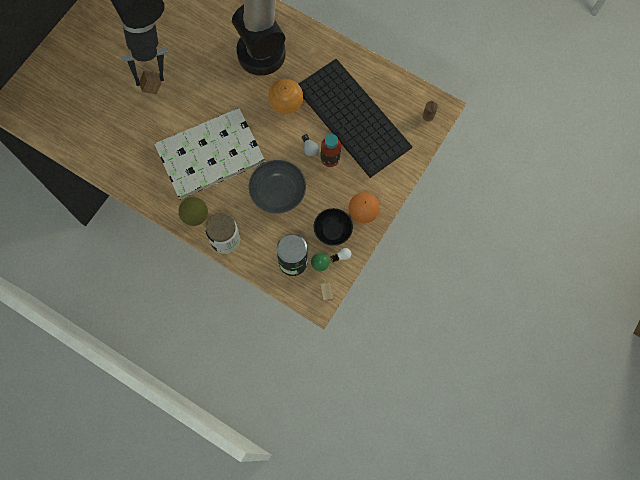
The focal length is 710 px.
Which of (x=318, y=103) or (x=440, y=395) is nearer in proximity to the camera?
(x=318, y=103)

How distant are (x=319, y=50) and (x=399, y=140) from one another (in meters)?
0.32

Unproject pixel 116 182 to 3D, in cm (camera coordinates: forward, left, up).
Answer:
(169.6, 48.4, 13.7)

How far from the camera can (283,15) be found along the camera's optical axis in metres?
1.84

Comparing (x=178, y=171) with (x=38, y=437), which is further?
(x=38, y=437)

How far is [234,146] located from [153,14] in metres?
0.37

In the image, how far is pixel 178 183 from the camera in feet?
5.50

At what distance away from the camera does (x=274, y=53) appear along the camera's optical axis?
5.663 ft

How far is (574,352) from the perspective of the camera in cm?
246.4

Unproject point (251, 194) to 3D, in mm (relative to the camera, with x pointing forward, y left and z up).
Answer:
(1659, 159, 106)

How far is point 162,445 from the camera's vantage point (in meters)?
2.36

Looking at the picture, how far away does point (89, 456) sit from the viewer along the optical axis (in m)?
2.34

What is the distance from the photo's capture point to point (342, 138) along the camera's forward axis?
1722 millimetres

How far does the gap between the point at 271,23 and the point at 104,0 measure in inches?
19.79

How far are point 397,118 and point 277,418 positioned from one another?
1.15 meters

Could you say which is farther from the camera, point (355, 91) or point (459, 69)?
point (459, 69)

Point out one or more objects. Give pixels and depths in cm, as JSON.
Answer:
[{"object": "bowl", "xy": [333, 227], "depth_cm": 166.6}, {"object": "can", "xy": [292, 254], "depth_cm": 152.3}]

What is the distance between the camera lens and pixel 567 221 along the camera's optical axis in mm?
2604
